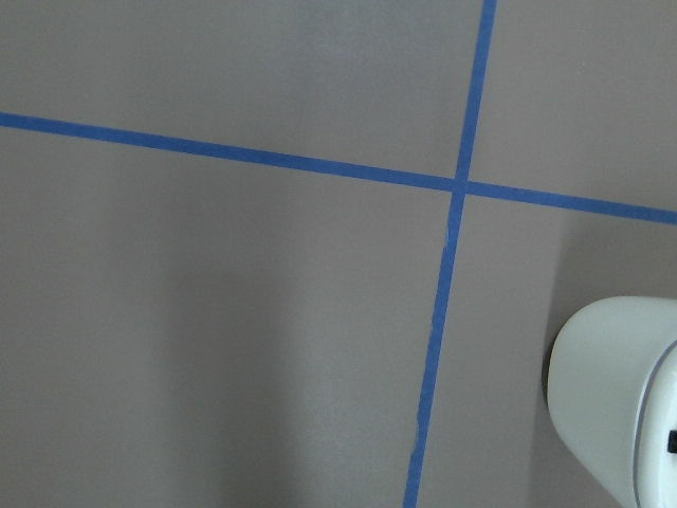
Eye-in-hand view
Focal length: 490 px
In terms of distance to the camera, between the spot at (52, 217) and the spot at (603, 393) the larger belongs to the spot at (52, 217).
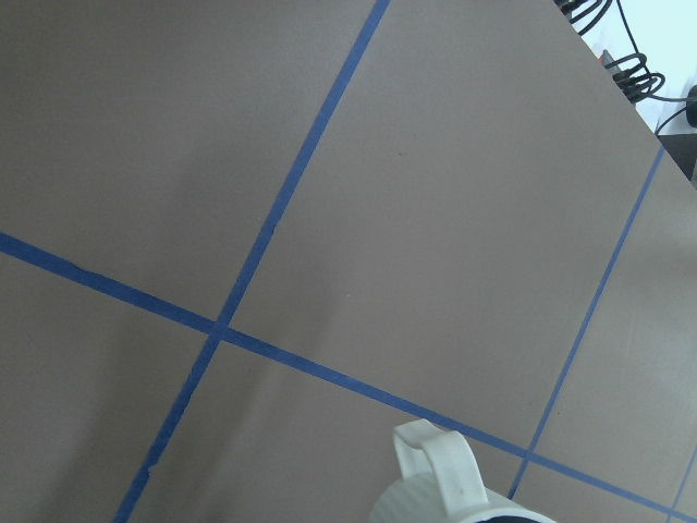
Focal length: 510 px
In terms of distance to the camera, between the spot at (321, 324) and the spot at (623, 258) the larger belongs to the spot at (623, 258).
